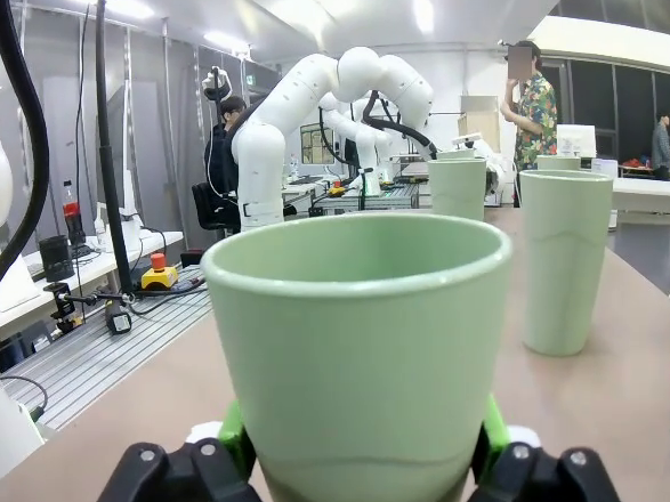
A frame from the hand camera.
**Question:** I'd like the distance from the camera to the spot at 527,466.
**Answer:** About 81 mm.

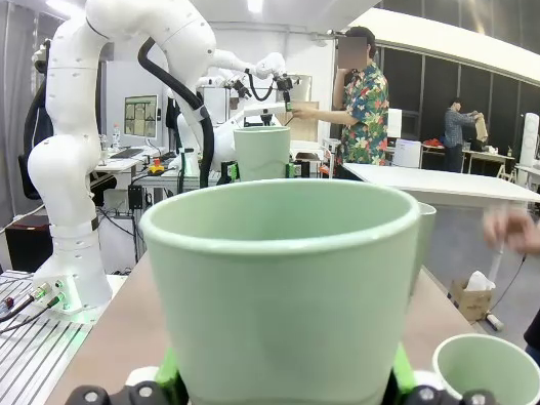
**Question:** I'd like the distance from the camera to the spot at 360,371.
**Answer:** About 85 mm.

